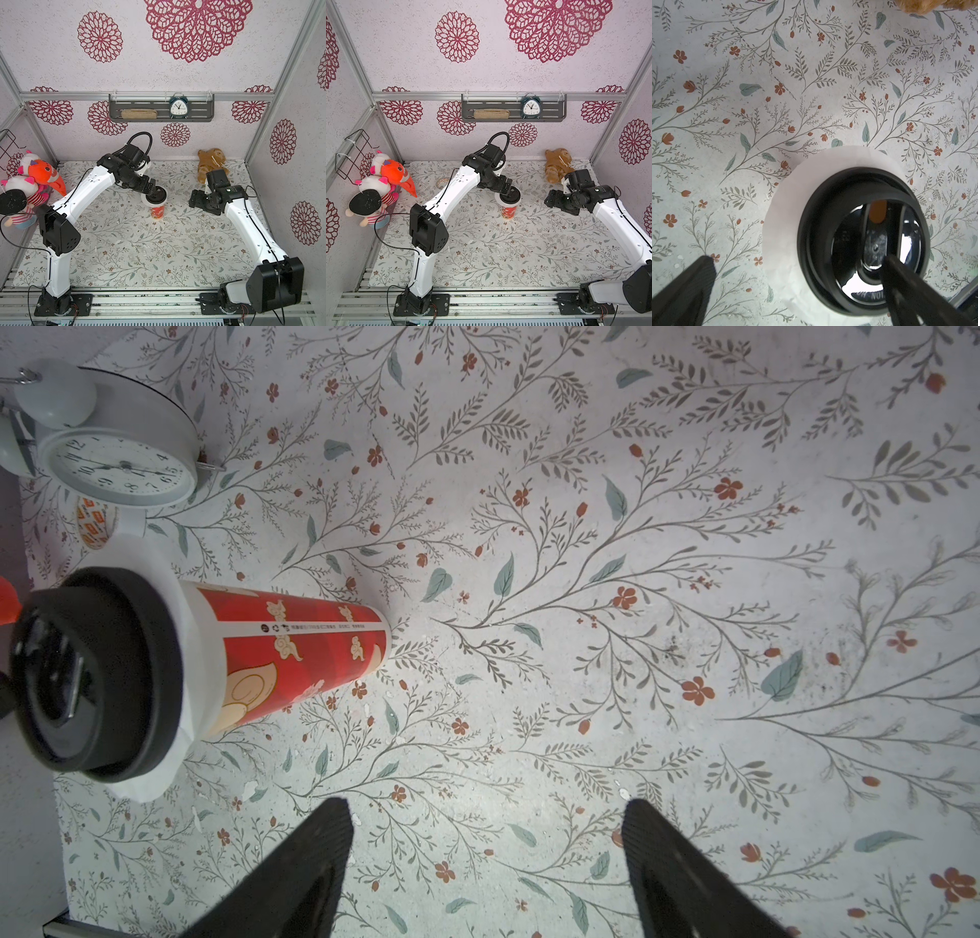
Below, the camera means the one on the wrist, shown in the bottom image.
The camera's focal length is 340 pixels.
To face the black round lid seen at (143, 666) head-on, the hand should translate 142 mm to the left and 11 mm up.
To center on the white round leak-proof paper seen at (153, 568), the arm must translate left.
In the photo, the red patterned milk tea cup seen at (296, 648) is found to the left of the gripper.
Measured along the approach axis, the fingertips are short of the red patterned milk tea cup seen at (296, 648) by 115 mm.
